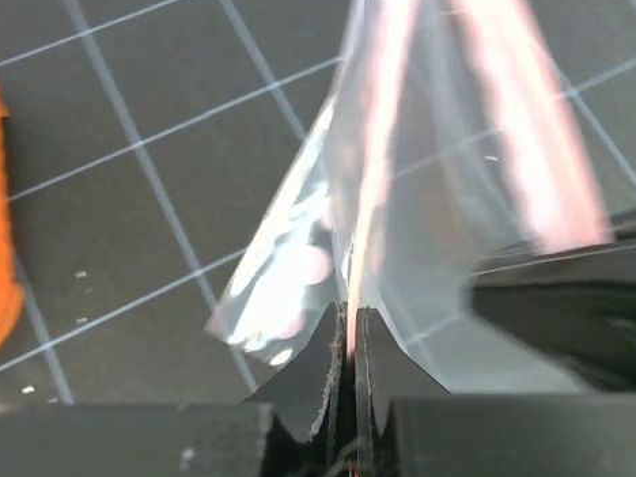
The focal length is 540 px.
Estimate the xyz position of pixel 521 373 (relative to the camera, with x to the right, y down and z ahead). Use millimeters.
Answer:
(134, 89, 339)

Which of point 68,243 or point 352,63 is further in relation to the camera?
point 352,63

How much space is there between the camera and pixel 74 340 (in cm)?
35.3

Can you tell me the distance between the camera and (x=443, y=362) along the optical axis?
34.3cm

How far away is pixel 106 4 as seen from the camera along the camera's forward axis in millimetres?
439

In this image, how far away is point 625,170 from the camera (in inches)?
15.21

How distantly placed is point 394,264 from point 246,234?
0.104m

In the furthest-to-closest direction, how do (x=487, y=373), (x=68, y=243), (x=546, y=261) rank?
(x=68, y=243), (x=487, y=373), (x=546, y=261)

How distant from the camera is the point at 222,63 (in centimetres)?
42.0

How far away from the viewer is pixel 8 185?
0.389 metres

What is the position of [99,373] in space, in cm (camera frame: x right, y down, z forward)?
(-13.7, 8.5, 34.6)

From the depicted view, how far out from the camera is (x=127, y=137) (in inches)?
15.77

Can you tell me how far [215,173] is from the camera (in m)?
0.390

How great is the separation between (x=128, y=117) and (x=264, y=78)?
0.104 metres

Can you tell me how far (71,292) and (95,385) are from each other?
0.064 meters

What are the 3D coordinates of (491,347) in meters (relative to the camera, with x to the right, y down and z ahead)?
(0.116, 0.072, 0.345)

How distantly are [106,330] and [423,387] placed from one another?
0.310m

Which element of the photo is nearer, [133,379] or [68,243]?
[133,379]

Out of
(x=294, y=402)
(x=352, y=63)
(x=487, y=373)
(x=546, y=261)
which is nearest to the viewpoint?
(x=294, y=402)

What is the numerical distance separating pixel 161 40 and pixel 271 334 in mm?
246

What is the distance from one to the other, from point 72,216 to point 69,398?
4.80 inches

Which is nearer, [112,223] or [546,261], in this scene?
[546,261]

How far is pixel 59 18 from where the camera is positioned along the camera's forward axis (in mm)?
435
